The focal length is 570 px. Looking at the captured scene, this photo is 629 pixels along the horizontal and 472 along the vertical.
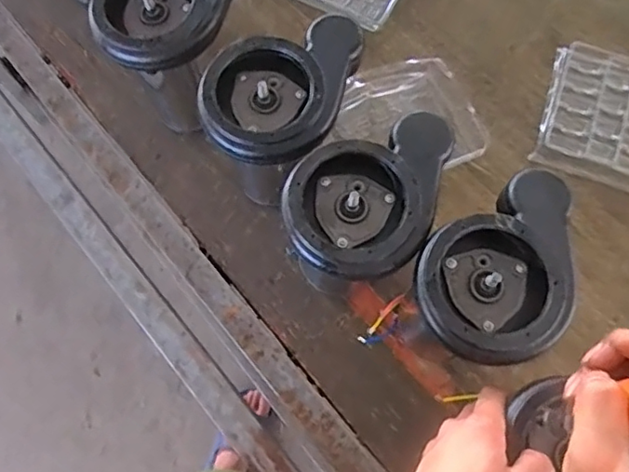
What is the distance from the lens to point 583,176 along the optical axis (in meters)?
0.682

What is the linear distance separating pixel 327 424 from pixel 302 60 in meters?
0.361

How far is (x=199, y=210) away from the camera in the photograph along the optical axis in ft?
2.186

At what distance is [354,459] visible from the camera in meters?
0.581

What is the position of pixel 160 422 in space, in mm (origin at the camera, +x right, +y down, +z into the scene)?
(-367, 443, 1343)

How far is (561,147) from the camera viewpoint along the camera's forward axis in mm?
680

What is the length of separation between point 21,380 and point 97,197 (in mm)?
490

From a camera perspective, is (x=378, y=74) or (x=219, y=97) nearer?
(x=219, y=97)

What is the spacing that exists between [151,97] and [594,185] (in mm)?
551

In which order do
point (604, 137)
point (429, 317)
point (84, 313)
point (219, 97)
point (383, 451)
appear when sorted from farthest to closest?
point (84, 313) → point (604, 137) → point (383, 451) → point (219, 97) → point (429, 317)

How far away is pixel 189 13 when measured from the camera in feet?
1.789

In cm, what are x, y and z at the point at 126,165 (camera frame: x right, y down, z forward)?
(-22.7, -8.5, 68.0)

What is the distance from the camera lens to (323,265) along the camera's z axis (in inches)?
18.24

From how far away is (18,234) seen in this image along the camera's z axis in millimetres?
1490

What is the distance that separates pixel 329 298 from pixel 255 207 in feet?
0.450

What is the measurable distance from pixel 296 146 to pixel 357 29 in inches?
5.26

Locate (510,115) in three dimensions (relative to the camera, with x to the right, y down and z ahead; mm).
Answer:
(244, -150, 717)

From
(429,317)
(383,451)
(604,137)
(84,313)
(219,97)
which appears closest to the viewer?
(429,317)

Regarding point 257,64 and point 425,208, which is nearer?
point 425,208

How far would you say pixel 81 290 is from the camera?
4.617 ft

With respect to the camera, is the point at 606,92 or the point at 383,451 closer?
the point at 383,451

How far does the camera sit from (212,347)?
137.1cm

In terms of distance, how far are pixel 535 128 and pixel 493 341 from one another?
0.374 m
